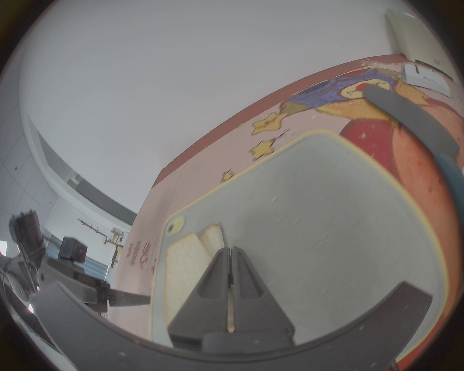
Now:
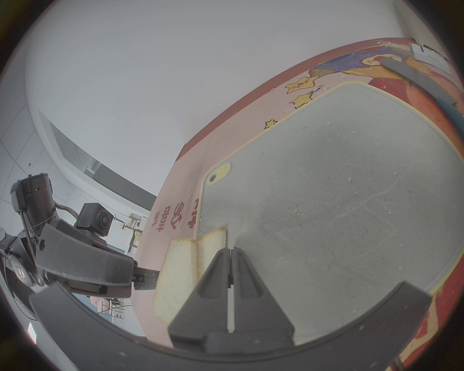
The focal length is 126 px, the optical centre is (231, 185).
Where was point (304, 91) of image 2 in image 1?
[267, 135]
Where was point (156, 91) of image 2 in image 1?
[133, 116]
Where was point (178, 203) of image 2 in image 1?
[146, 242]
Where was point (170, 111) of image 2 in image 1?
[146, 137]
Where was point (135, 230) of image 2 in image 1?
[117, 246]
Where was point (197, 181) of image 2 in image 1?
[162, 225]
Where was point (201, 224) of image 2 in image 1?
[159, 275]
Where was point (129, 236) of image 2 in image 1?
[111, 251]
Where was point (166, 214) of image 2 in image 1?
[137, 250]
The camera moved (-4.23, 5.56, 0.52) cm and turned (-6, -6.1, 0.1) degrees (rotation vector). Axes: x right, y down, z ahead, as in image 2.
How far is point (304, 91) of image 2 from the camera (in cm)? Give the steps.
Match in image 1: (267, 135)
Lens distortion: too large to triangulate
Estimated depth ≈ 14.6 cm
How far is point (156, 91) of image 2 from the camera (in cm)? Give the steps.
Match in image 1: (133, 116)
Lens distortion: too large to triangulate
Estimated depth ≈ 32.9 cm
